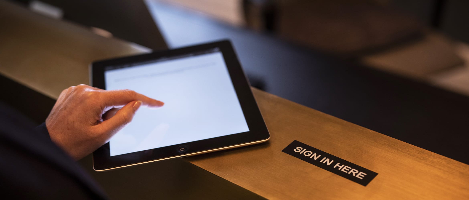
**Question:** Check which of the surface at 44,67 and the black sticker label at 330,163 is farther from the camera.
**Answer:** the surface at 44,67

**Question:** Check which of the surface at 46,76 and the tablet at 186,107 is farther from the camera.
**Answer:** the surface at 46,76

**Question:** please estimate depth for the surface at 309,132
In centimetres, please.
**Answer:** 49.5 cm

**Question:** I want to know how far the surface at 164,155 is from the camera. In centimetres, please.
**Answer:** 46.6 cm

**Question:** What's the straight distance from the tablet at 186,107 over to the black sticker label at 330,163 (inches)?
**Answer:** 6.4 in

